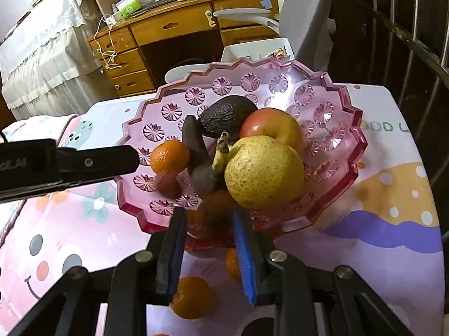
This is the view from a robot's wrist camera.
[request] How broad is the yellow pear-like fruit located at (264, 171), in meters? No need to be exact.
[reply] The span of the yellow pear-like fruit located at (264, 171) from edge to edge is 0.06 meters.
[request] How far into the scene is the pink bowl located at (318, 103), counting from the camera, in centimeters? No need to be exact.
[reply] The pink bowl located at (318, 103) lies at roughly 24 centimeters from the camera.
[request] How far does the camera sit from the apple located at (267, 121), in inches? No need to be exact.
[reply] Along the camera's viewing axis, the apple located at (267, 121) is 9 inches out.
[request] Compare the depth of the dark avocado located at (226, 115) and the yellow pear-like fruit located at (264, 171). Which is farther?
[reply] Of the dark avocado located at (226, 115) and the yellow pear-like fruit located at (264, 171), the one sitting further away is the dark avocado.
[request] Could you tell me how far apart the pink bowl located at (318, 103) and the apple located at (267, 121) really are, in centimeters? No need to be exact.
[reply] The pink bowl located at (318, 103) and the apple located at (267, 121) sit about 8 centimeters from each other.
